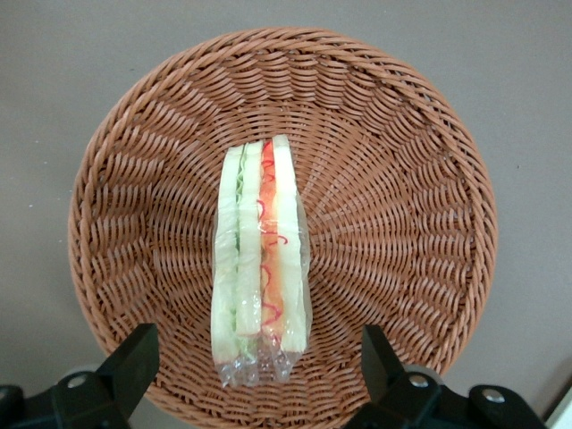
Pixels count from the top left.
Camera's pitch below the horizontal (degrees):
82
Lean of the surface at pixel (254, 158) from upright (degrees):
39
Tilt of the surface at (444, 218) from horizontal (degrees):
67
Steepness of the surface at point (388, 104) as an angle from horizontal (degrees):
64
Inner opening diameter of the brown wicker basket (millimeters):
265
